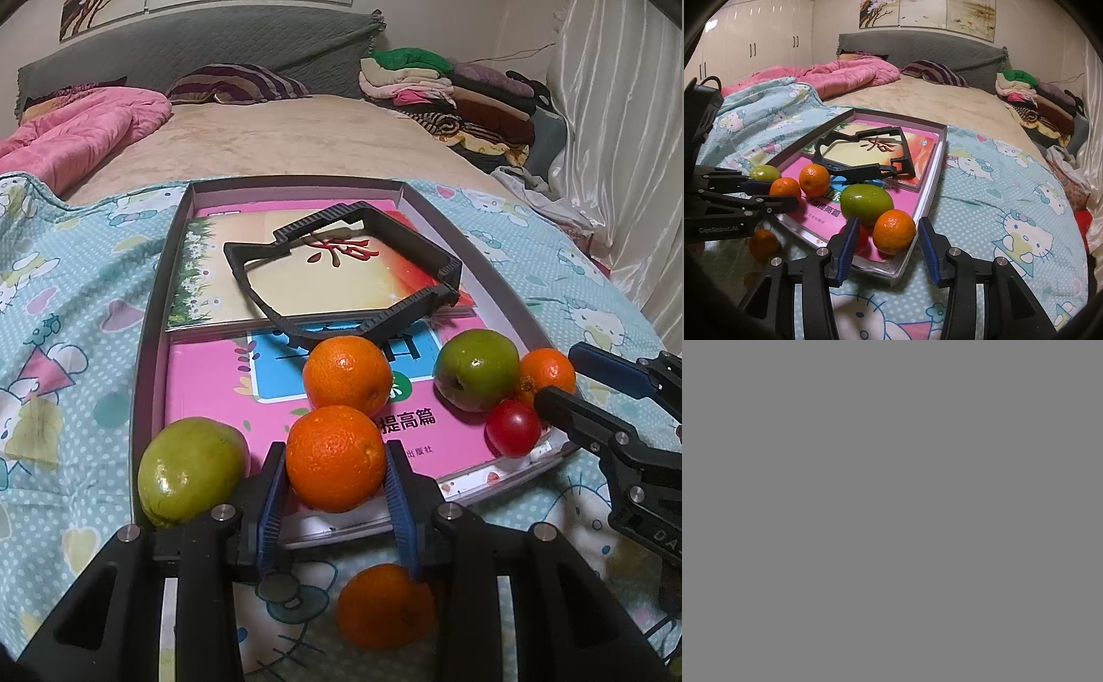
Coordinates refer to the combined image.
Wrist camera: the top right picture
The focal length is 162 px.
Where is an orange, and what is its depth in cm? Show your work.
Position in the image: (894, 232)
Opposite edges: (875, 223), (912, 241)
Apparent size = √((912 - 875)² + (241 - 223)²) = 41 px
True size ≈ 3.2 cm
Distance from the camera = focal length × true size / apparent size = 162 × 3.2 / 41 = 12.6 cm
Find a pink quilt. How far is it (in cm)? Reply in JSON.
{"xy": [846, 76], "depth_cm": 64.8}
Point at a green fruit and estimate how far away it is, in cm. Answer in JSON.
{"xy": [867, 200], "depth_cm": 14.4}
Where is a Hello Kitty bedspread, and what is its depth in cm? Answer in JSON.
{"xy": [998, 188], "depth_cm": 21.2}
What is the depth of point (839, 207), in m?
0.18
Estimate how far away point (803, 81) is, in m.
0.47
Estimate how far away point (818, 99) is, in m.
0.46
